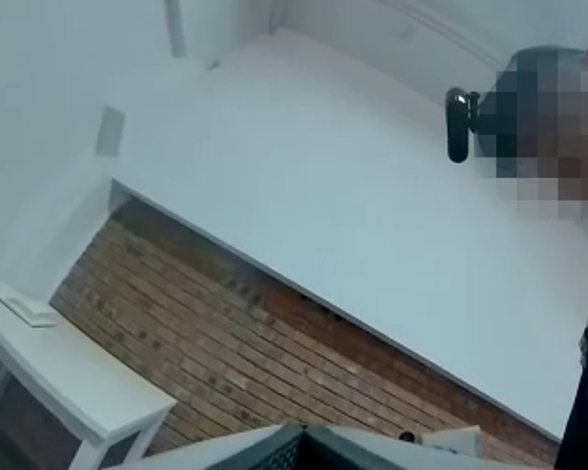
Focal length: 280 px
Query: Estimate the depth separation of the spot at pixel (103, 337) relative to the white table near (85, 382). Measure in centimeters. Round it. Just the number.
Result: 46
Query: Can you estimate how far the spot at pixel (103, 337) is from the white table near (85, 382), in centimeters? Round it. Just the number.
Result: 54
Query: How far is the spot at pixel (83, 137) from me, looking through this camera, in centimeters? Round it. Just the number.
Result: 113
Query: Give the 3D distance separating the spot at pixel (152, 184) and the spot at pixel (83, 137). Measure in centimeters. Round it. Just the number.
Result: 40
